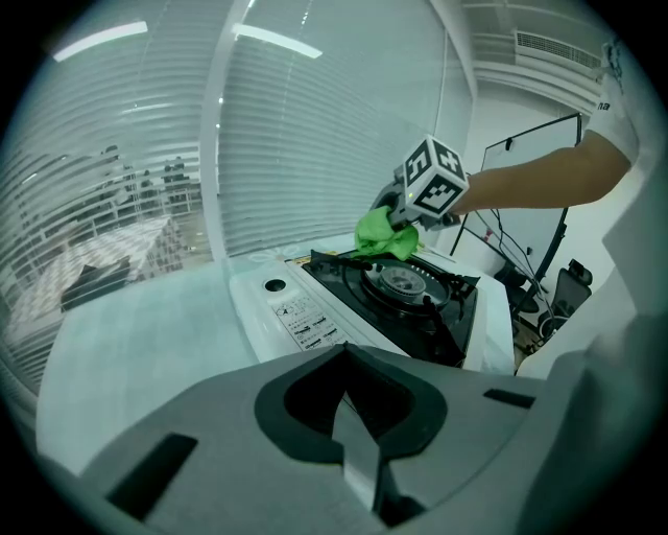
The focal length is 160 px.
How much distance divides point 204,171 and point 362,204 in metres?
0.545

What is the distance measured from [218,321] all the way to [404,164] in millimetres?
369

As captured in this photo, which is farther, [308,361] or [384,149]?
[384,149]

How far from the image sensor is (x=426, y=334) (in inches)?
5.33

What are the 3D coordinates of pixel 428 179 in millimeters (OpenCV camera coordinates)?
(105, -103, 156)

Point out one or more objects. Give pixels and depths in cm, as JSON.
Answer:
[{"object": "stove", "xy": [313, 312], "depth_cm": 14.2}, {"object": "cloth", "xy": [386, 235], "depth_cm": 26.8}]

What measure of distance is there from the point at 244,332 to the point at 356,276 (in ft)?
0.579

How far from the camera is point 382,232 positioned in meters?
0.271

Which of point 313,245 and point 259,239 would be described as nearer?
point 259,239

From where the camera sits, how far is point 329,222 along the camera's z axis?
56.0 cm

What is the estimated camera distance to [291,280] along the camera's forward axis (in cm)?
18.1

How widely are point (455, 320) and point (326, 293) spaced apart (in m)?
0.156

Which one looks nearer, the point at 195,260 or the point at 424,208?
the point at 424,208

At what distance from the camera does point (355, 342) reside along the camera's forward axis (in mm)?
120

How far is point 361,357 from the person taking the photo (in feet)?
0.284

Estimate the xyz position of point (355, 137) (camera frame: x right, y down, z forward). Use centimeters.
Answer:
(5.7, -43.9, 44.3)

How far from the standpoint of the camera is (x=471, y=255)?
1525mm

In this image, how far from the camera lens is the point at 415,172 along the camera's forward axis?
0.176 m
